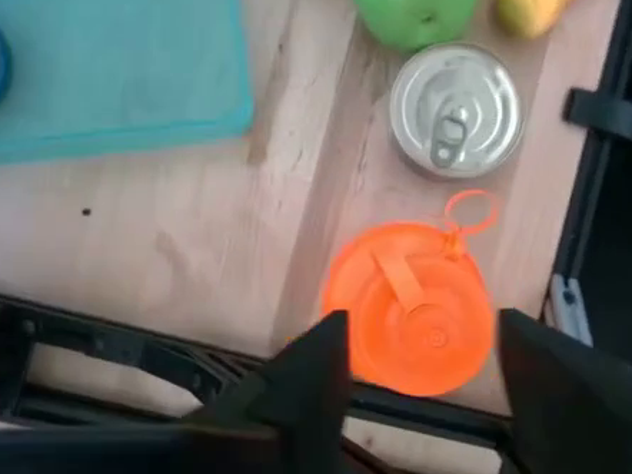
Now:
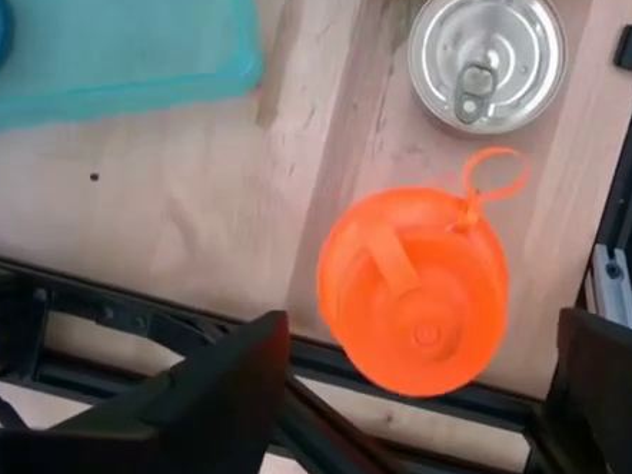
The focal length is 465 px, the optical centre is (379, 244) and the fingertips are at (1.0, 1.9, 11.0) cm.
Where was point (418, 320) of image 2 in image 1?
[428, 330]
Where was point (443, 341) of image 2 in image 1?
[449, 347]
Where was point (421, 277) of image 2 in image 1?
[427, 295]
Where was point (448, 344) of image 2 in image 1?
[451, 350]
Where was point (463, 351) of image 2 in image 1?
[462, 357]
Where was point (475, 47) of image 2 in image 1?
[447, 103]
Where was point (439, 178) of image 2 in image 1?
[416, 214]
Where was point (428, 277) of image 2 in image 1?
[432, 295]
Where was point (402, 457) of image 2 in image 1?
[392, 468]
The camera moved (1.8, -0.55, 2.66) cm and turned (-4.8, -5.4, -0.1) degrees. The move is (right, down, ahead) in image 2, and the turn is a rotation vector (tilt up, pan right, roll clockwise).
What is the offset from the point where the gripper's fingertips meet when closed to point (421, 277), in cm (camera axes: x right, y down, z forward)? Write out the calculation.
Same point in image 1: (427, 295)
Lens distortion: small
Without the rotation = (427, 295) rotated by (4.8, 5.4, 0.1) degrees = (471, 256)
Shift in x = 471 - 421 = 50 px
Pixels from centre = 471 - 379 = 92 px
Depth = (focal length * move right - pixels from centre * move ahead) / shift = (465 * 1.8 - 92 * 2.66) / 50 = (837 - 244.72) / 50 = 592.28 / 50 = 11.8 cm
Right of the camera = (x - centre x) * depth / focal length = (421 - 379) * 11.8 / 465 = 1.1 cm
Down from the camera = (y - centre y) * depth / focal length = (277 - 244) * 11.8 / 465 = 0.8 cm
Offset = (right, down, depth) - fingertips = (1.1, 0.8, 11.8) - (1.0, 1.9, 11.0) = (0.1, -1.1, 0.8) cm
Would the fingertips close on that exact spot? maybe
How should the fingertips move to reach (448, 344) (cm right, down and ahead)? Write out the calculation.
Same point in image 1: (451, 350)
Lens distortion: small
Without the rotation = (451, 350) rotated by (4.8, 5.4, 0.1) degrees = (495, 311)
Shift in x = 495 - 448 = 47 px
Pixels from centre = 495 - 379 = 116 px
Depth = (focal length * move right - pixels from centre * move ahead) / shift = (465 * 1.8 - 116 * 2.66) / 47 = (837 - 308.56) / 47 = 528.44 / 47 = 11.2 cm
Right of the camera = (x - centre x) * depth / focal length = (448 - 379) * 11.2 / 465 = 1.7 cm
Down from the camera = (y - centre y) * depth / focal length = (344 - 244) * 11.2 / 465 = 2.4 cm
Offset = (right, down, depth) - fingertips = (1.7, 2.4, 11.2) - (1.0, 1.9, 11.0) = (0.7, 0.5, 0.2) cm
Would the fingertips close on that exact spot? yes
